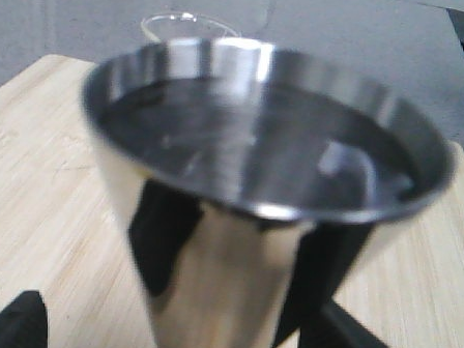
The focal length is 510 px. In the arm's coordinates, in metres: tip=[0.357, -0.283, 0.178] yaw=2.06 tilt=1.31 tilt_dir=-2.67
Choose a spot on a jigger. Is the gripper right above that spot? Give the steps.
Jigger: at (261, 165)
Spot straight below the gripper: (175, 328)
Gap right in the image ≈ 0.008 m
Gap up in the image ≈ -0.011 m (measured parallel to the ground, though from here the point appears above the landing spot)
Image right, in the arm's axes = (cos(yaw), sin(yaw)) = (cos(2.06), sin(2.06)) = (-0.470, 0.883)
Image up, in the arm's axes = (-sin(yaw), cos(yaw)) = (-0.883, -0.470)
Move = gap right · image right + gap up · image up = 0.008 · (-0.470, 0.883) + (-0.011) · (-0.883, -0.470) = (0.006, 0.012) m
Goal = tip + move = (0.357, -0.283) + (0.006, 0.012) = (0.363, -0.271) m
Length of the move = √(0.006² + 0.012²) = 0.013 m
Lined up (within 0.02 m)? 0.013 < 0.02, so yes
